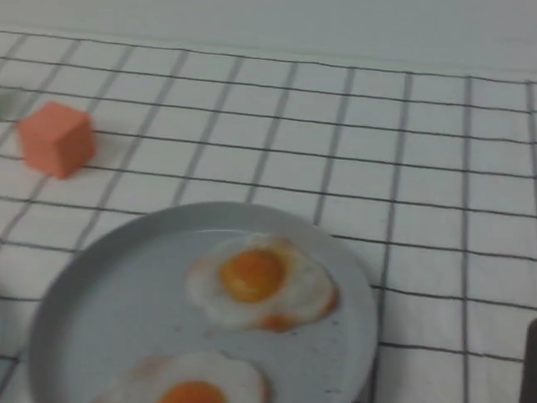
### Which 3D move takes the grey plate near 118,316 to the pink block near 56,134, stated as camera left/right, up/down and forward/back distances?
61 mm left, 111 mm up and 80 mm forward

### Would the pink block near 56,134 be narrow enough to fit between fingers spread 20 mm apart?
No

